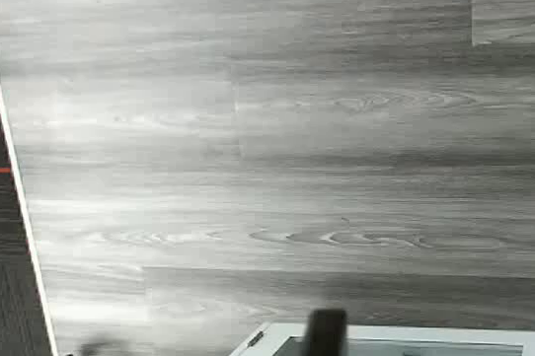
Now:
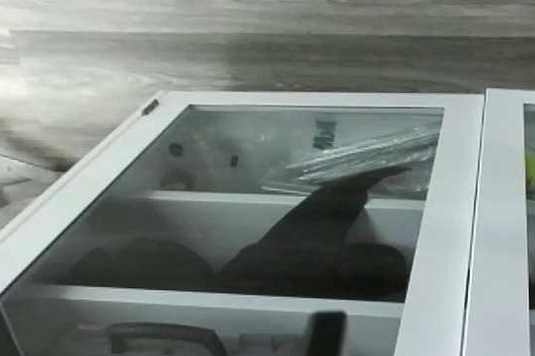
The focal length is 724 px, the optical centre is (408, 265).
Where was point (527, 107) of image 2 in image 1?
out of view
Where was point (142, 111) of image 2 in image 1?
[250, 342]
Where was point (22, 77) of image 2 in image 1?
[146, 306]
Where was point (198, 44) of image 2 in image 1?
[301, 281]
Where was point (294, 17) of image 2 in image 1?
[387, 259]
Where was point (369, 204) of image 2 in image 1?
out of view
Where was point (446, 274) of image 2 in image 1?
out of view
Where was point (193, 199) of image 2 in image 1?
out of view
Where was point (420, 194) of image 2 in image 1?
out of view
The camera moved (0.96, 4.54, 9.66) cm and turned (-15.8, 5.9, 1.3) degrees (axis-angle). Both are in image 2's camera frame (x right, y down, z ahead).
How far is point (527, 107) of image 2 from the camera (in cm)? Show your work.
Match in image 1: out of view, so can't triangulate
Depth ≈ 126.4 cm
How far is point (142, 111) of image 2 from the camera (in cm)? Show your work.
Match in image 1: (250, 342)
Lens distortion: small
Corrected for the turn = (250, 342) rotated by (15.8, -5.9, -1.3) degrees = (167, 145)
Shift in y = 145 − 111 = 34 px
Pixels from centre = 145 − 265 = -120 px
Depth = (focal length × move down − pixels from centre × move ahead) / shift = (724 × 4.54 − (-120) × 9.66) / 34 = (3286.96 − (-1159.2)) / 34 = 4446.16 / 34 = 130.8 cm
